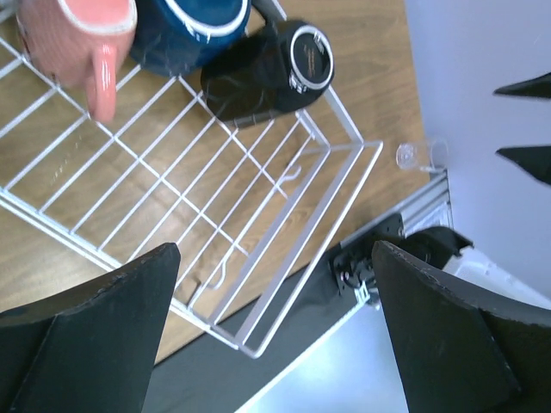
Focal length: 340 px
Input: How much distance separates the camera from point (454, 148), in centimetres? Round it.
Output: Around 72 cm.
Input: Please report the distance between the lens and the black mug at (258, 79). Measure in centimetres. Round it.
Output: 27 cm, roughly.
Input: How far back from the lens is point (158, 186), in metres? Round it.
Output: Depth: 0.35 m.
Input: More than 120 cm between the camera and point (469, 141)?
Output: nope
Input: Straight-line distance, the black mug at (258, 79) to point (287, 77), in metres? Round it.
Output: It comes to 0.03 m.
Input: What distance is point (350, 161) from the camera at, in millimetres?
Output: That's 382 mm.
